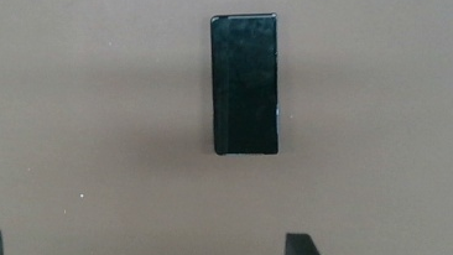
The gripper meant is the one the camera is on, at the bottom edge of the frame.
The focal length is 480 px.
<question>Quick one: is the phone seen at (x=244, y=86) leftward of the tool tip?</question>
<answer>No.</answer>
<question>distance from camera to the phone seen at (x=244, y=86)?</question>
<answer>0.531 metres.</answer>
